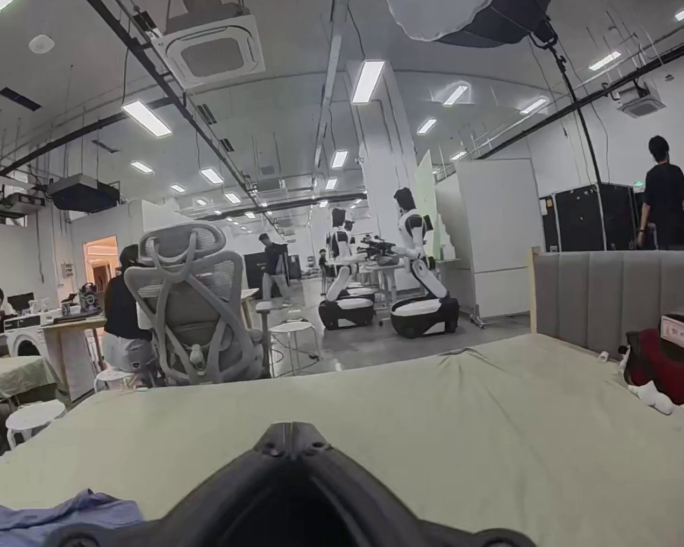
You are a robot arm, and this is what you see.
Query: Which is closer to where the photo was taken from, the spot at pixel column 497, row 245 or the spot at pixel column 236, row 213?
Result: spot at pixel column 497, row 245
Query: At what distance from the camera does the spot at pixel column 540, row 451 appear? Measure in m.
Result: 0.48
Query: What's the depth of the spot at pixel column 411, row 199 in this frame? Measure in m.
Result: 3.16
Query: Could you check if the spot at pixel column 336, row 380 is closer to the camera than 0.6 m?
Result: no
Query: Is the spot at pixel column 75, row 317 located more distant from the camera compared to the spot at pixel column 155, row 134?
Result: no
